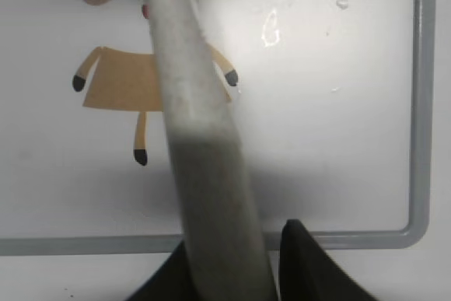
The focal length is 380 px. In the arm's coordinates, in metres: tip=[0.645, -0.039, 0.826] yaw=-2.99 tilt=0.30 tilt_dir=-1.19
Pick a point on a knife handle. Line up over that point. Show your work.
Knife handle: at (222, 234)
Spot straight below the gripper: (246, 252)
Error right in the picture ≈ -0.004 m
Error up in the picture ≈ 0.017 m
Picture right, in the arm's axes = (cos(yaw), sin(yaw)) = (cos(-2.99), sin(-2.99)) = (-0.989, -0.151)
Picture up, in the arm's axes = (-sin(yaw), cos(yaw)) = (0.151, -0.989)
Move = error right * picture right + error up * picture up = -0.004 * (-0.989, -0.151) + 0.017 * (0.151, -0.989) = (0.007, -0.016) m
New position = tip + move = (0.645, -0.039) + (0.007, -0.016) = (0.652, -0.055) m
Distance to move = sqrt(0.007^2 + (-0.016)^2) = 0.017 m
Already lined up (within 0.02 m)? 0.017 < 0.02, so yes
